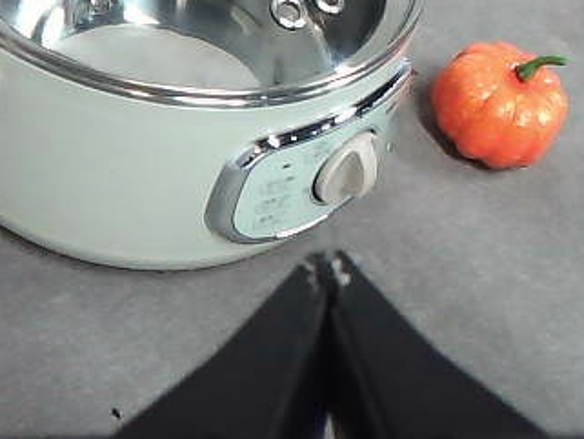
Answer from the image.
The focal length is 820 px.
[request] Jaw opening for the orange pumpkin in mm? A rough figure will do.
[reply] The span of the orange pumpkin from edge to edge is 80mm.
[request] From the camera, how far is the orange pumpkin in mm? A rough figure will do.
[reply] The depth of the orange pumpkin is 490mm.
